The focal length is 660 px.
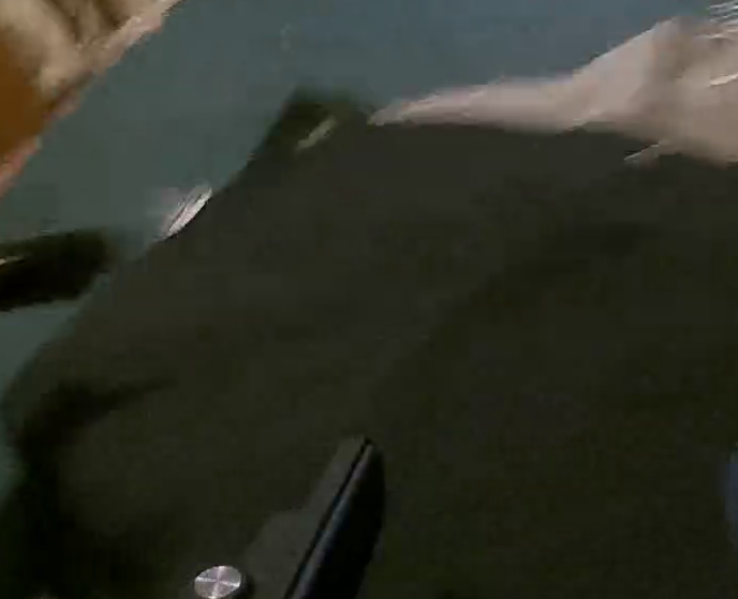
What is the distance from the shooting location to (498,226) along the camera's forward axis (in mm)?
224

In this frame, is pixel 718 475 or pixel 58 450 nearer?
pixel 718 475

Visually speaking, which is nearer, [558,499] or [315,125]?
[558,499]

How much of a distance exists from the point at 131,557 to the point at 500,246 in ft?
0.53

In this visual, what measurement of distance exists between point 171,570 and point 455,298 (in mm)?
125

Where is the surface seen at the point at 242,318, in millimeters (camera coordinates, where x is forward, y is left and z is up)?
(247, 48, -7)

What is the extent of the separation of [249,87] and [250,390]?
0.34 meters

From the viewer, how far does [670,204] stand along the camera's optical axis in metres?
0.20

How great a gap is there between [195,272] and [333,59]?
0.25m

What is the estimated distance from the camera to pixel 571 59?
0.34 metres

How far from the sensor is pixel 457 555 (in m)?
0.15

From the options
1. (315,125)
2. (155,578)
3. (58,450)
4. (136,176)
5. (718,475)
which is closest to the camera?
(718,475)

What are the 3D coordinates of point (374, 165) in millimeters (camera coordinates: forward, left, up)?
(287, -2, 58)

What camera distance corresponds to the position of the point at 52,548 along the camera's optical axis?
0.21 metres

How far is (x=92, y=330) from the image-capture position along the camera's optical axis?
0.29m

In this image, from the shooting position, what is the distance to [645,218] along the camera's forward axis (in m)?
0.20

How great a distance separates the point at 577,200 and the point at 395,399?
9.4 cm

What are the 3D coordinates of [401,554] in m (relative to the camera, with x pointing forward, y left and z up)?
(0.156, -0.006, -0.063)

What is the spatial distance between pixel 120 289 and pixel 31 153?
1.469 ft

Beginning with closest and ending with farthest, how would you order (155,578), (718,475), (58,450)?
1. (718,475)
2. (155,578)
3. (58,450)

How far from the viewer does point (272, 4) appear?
2.125ft

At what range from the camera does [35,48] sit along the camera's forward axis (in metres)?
1.51

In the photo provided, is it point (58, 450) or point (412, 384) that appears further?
point (58, 450)
